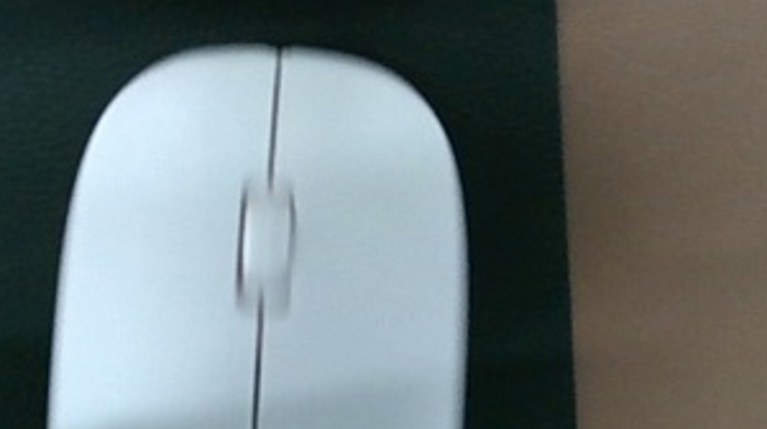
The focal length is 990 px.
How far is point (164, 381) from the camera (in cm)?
12.7
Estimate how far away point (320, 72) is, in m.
0.137
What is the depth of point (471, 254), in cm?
17.4
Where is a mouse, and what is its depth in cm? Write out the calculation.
Position in the image: (256, 407)
Edge pixels: (49, 385), (464, 385)
Apparent span = 464 − 49 = 415 px
Real span ≈ 5.4 cm
Distance from the camera = focal length × real span / apparent span = 990 × 5.4 / 415 = 12.9 cm
